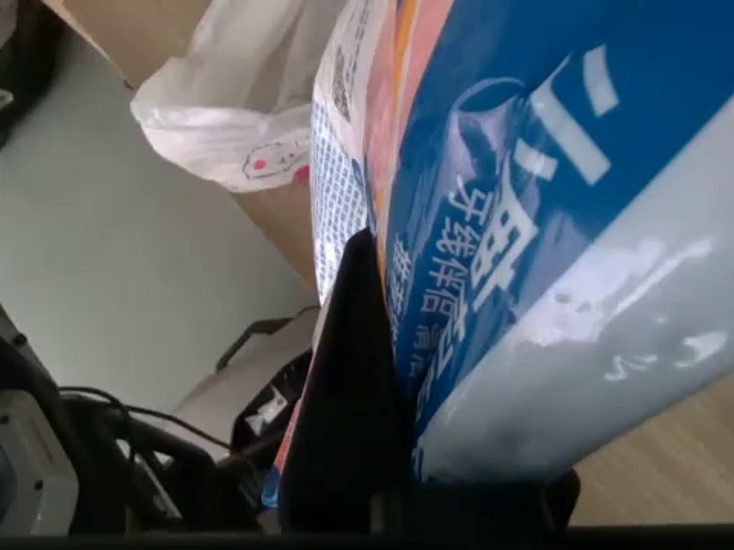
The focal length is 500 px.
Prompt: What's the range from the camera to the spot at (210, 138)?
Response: 44.7 centimetres.

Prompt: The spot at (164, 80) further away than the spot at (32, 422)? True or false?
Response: True.

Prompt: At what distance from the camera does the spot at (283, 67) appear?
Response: 51.9 centimetres.

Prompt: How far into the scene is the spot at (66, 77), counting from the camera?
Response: 169.4 centimetres.

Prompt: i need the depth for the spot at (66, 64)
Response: 170.9 centimetres.

